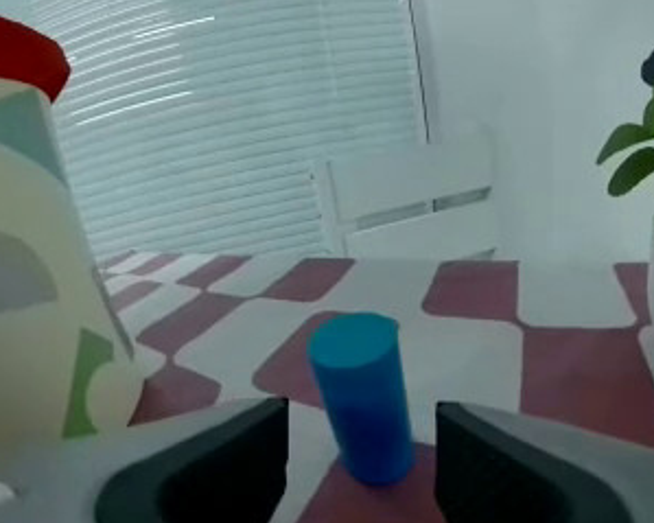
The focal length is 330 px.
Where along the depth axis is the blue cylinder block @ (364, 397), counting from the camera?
About 93 millimetres
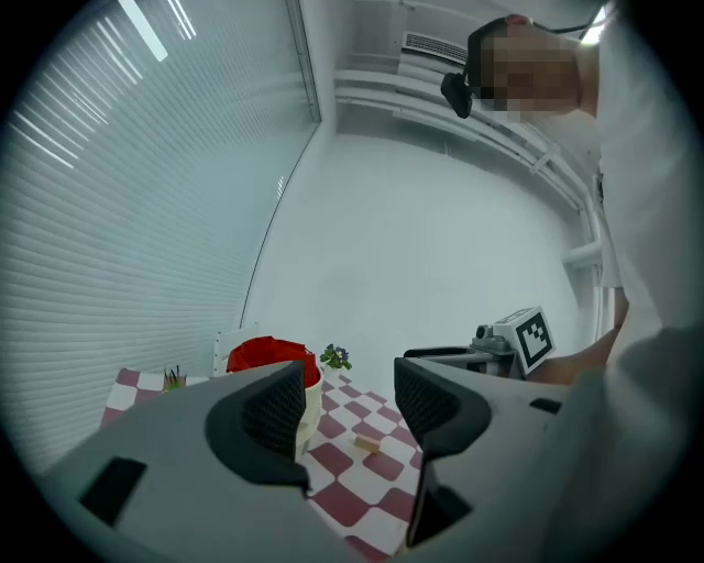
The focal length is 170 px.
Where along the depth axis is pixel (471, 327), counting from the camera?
About 1000 millimetres
